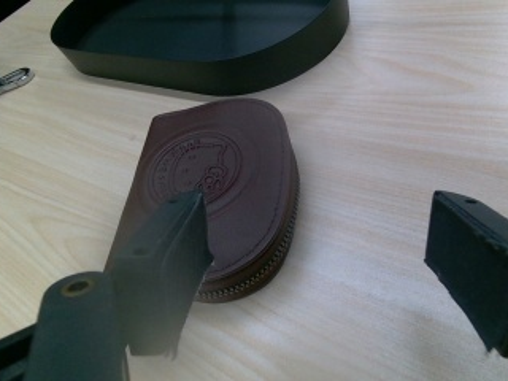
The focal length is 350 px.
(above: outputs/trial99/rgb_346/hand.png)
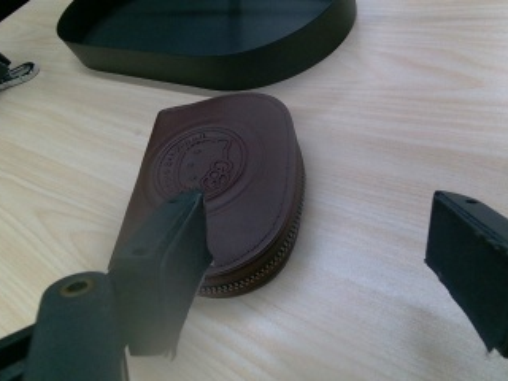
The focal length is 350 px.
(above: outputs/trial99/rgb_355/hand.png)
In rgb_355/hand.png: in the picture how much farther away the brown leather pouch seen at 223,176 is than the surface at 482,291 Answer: Along the optical axis, the brown leather pouch seen at 223,176 is offset behind the surface at 482,291 by 9.3 cm.
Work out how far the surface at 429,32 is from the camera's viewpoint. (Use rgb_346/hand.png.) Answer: The range from the camera to the surface at 429,32 is 22.1 cm.
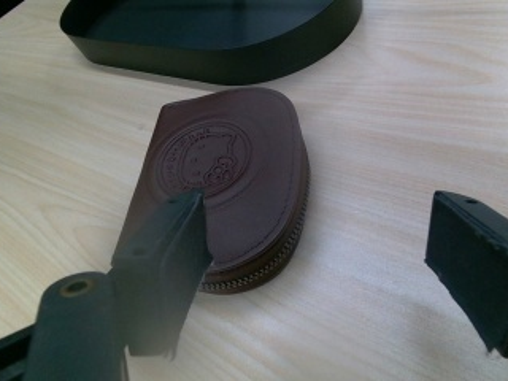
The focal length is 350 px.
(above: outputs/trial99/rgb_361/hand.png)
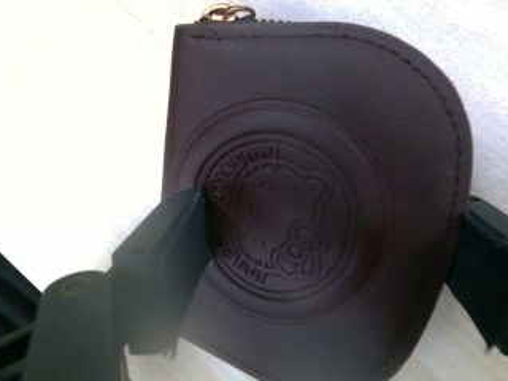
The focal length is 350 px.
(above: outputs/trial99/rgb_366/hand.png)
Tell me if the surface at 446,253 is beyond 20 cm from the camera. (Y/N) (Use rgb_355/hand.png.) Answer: N
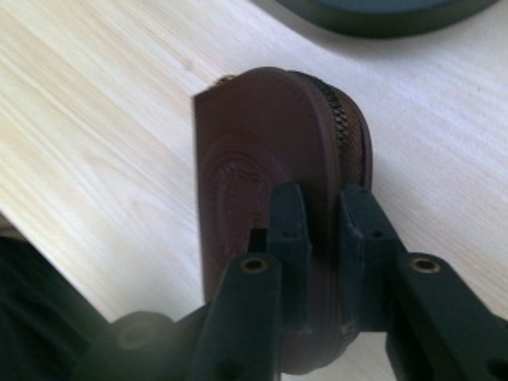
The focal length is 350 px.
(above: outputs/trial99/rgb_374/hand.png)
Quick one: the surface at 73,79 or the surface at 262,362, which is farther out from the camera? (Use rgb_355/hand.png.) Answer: Given the surface at 262,362 and the surface at 73,79, the farther one from the lens is the surface at 73,79.
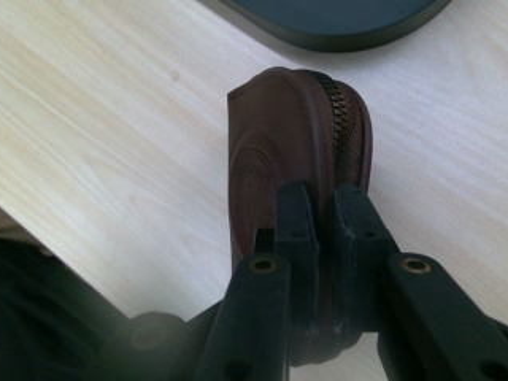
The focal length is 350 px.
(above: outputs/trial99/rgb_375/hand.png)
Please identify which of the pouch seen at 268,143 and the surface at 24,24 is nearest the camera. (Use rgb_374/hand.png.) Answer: Comparing how far the pouch seen at 268,143 and the surface at 24,24 are from the camera, the nearer is the pouch seen at 268,143.
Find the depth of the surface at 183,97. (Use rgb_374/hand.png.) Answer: The z-distance from the camera to the surface at 183,97 is 18.7 cm.
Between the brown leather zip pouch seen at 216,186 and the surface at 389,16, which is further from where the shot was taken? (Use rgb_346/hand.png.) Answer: For the surface at 389,16 versus the brown leather zip pouch seen at 216,186, the deeper object is the surface at 389,16.
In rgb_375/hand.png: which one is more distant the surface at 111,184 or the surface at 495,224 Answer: Between the surface at 111,184 and the surface at 495,224, the object deeper in the scene is the surface at 111,184.
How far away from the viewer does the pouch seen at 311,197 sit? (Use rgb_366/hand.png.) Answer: From the lens, the pouch seen at 311,197 is about 9.0 cm away.
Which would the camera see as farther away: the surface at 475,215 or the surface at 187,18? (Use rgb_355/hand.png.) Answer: Ranking the surface at 475,215 and the surface at 187,18 by depth, the farther comes out as the surface at 187,18.
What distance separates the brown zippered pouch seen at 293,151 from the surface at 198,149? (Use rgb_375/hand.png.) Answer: The distance from the brown zippered pouch seen at 293,151 to the surface at 198,149 is 11.4 cm.
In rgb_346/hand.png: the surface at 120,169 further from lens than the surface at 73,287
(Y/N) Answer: Y
